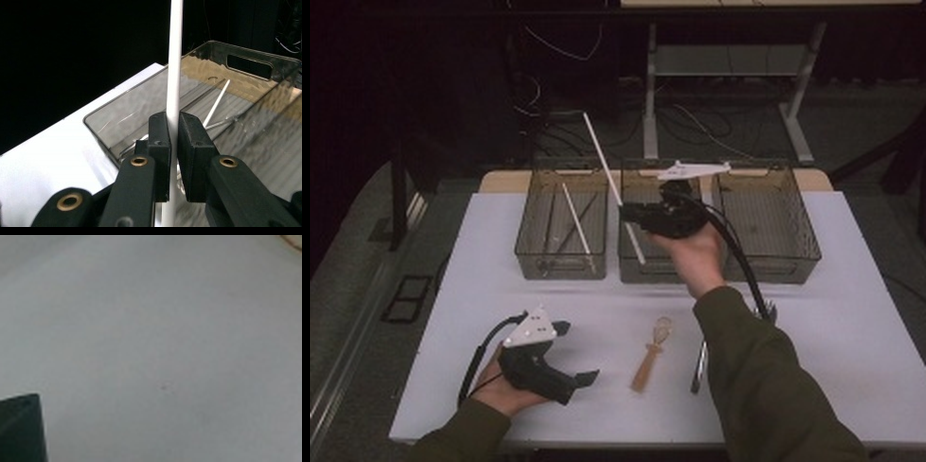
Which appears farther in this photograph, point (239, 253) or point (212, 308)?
point (239, 253)

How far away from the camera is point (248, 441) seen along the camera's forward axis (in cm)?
14.1

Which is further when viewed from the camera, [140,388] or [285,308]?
[285,308]

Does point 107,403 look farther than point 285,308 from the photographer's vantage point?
No

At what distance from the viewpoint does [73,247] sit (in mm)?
204

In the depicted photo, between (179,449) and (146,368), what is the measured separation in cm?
3.3

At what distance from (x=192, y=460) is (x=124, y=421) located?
0.03 m

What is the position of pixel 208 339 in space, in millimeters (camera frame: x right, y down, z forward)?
(21, -3, 170)

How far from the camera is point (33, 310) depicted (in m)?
0.18

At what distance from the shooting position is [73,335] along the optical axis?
17.2cm

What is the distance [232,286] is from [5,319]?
0.08 m

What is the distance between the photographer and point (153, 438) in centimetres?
14.3

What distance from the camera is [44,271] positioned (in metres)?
0.20

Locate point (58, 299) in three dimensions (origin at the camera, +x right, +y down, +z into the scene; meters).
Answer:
(-0.032, -0.017, 0.183)

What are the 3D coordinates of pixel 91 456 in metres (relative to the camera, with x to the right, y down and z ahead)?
(-0.016, 0.031, 0.140)

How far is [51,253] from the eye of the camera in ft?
0.66

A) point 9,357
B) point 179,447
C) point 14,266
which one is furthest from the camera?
point 14,266

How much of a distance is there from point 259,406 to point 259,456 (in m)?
0.02

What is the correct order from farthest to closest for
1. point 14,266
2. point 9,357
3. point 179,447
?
point 14,266
point 9,357
point 179,447

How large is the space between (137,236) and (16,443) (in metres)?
0.15

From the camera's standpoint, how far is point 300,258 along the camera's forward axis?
7.85 inches

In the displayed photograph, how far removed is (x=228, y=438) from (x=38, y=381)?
0.06 meters

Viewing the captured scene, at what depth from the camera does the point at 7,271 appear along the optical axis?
19.5 centimetres
